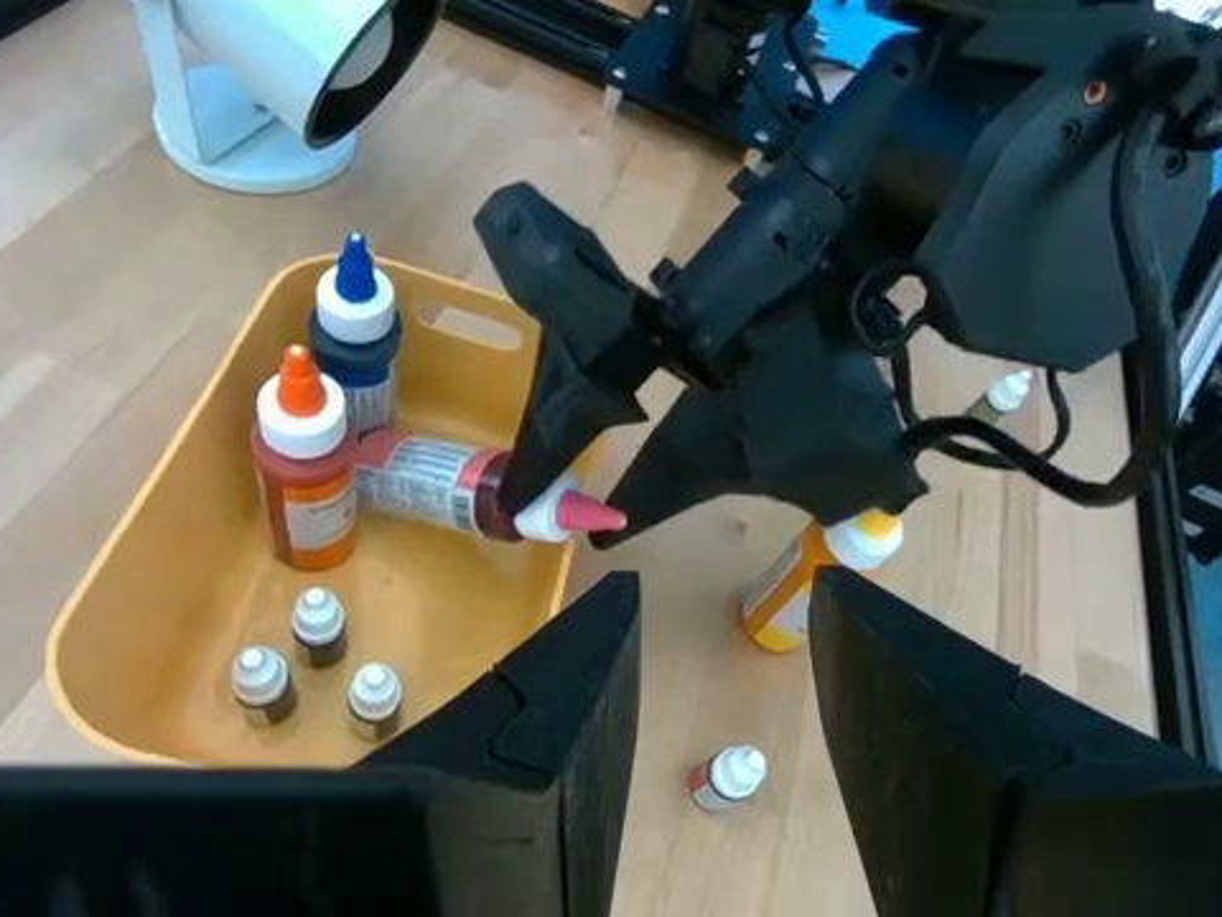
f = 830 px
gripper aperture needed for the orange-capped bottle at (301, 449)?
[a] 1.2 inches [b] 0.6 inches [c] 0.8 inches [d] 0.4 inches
a
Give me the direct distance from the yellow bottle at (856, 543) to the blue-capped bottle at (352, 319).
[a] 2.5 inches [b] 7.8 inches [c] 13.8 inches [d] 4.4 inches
b
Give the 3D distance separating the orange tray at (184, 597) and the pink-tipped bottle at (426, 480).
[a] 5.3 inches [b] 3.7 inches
b
